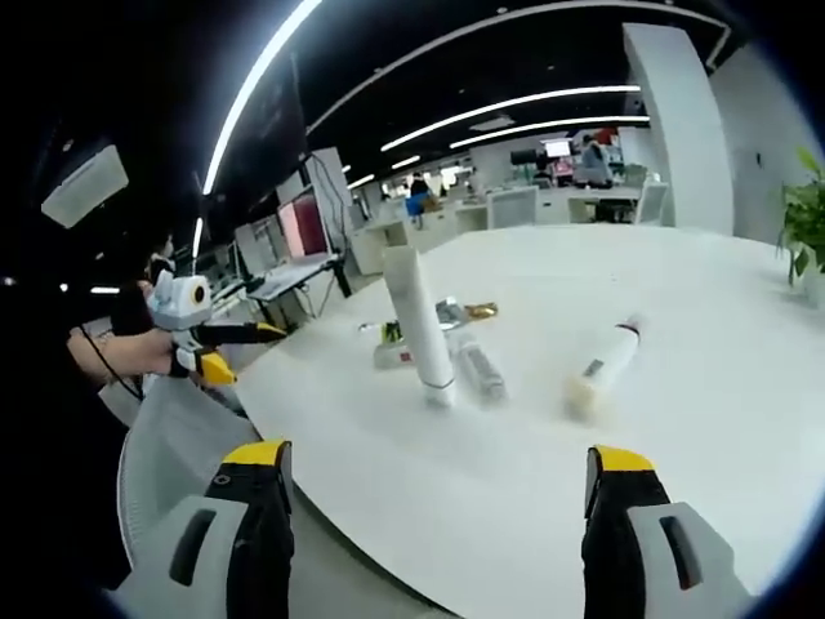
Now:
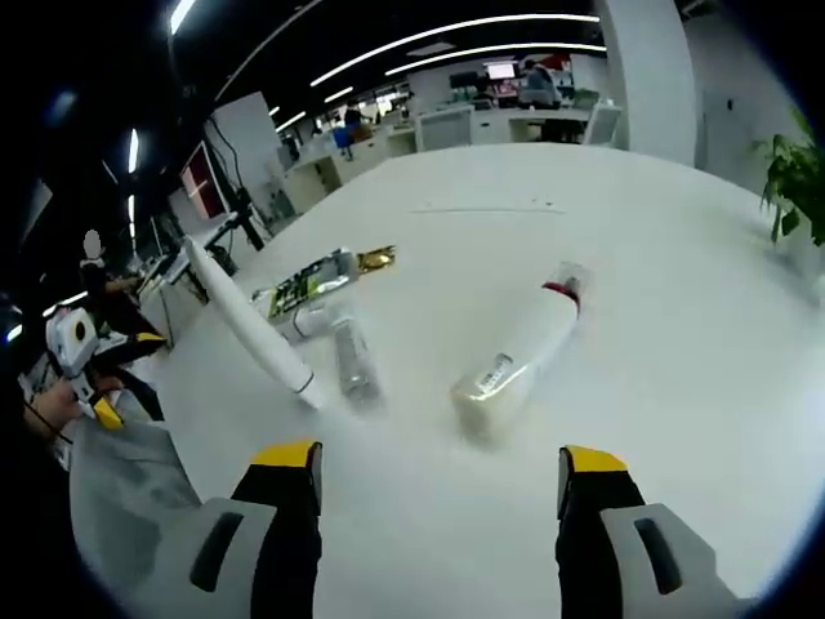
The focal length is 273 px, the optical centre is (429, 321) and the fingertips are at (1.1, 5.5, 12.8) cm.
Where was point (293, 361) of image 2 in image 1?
[446, 360]
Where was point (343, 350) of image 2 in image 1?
[479, 361]
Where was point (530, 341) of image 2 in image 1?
[610, 356]
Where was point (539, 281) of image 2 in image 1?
[612, 323]
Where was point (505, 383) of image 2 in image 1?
[601, 379]
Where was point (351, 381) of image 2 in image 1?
[490, 379]
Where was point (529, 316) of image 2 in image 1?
[609, 341]
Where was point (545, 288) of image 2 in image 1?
[617, 327]
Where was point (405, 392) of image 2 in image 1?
[523, 393]
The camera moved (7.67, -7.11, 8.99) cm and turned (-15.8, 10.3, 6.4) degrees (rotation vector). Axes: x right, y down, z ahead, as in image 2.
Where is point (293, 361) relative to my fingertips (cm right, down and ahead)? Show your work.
Match in image 1: (446, 360)
Lens distortion: too large to triangulate
Estimated depth ≈ 19.8 cm
Right of the camera ≈ -10.9 cm
Down from the camera ≈ 3.2 cm
Offset = (right, down, depth) - fingertips = (-10.9, 3.2, 19.8) - (1.1, 5.5, 12.8) = (-12.0, -2.3, 7.0) cm
Between the fingers? no
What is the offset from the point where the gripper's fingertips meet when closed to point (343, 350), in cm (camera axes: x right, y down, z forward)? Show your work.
Match in image 1: (479, 361)
Lens distortion: small
Without the rotation = (479, 361) rotated by (15.8, -10.3, -6.4) degrees = (429, 282)
Parallax in x = 429 - 343 = 86 px
Pixels from centre = 429 - 429 = 0 px
Depth = (focal length * move right - pixels from centre * move ahead) / parallax = (273 * 7.67 - 0 * 8.99) / 86 = (2093.91 - 0) / 86 = 2093.91 / 86 = 24.3 cm
Right of the camera ≈ -7.9 cm
Down from the camera ≈ 2.6 cm
Offset = (right, down, depth) - fingertips = (-7.9, 2.6, 24.3) - (1.1, 5.5, 12.8) = (-9.0, -2.9, 11.5) cm
Between the fingers? no
